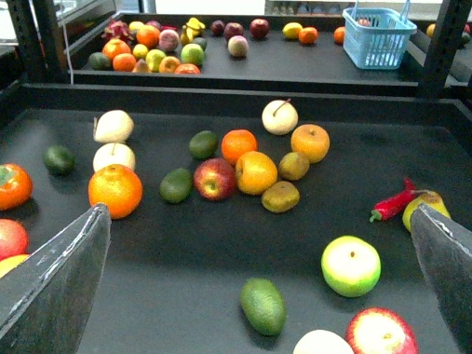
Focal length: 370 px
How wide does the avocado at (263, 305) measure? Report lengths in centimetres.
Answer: 5.7 cm.
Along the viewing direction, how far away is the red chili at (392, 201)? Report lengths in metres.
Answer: 0.696 m.
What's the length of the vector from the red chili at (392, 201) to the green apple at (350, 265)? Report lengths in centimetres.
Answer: 22.1 cm.
